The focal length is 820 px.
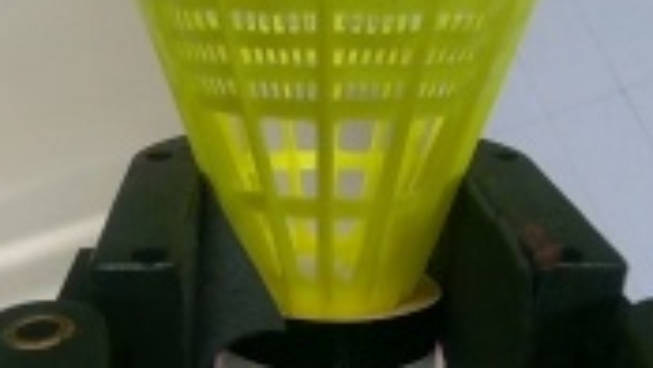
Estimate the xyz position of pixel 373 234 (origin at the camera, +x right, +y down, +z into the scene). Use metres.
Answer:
(0.005, 0.006, 0.092)

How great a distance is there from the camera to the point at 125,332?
80 millimetres

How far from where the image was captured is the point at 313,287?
9.5 cm

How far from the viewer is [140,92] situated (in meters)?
0.252

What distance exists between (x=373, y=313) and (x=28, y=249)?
0.190 m

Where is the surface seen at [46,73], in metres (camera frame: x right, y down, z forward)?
(-0.079, -0.031, 0.229)

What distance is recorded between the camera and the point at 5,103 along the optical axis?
234 mm

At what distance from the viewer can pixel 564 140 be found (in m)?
0.291

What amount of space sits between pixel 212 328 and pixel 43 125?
177mm

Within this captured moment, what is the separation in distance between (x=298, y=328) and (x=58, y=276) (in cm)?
17.9

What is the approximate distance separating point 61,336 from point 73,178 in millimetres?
200

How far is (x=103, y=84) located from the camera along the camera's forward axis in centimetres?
24.2

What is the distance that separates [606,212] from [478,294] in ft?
0.672

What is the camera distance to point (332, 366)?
3.72 inches

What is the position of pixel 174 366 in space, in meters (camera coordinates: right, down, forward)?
(-0.016, 0.019, 0.081)

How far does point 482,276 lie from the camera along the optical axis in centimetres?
9.2

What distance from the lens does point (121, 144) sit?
266 millimetres
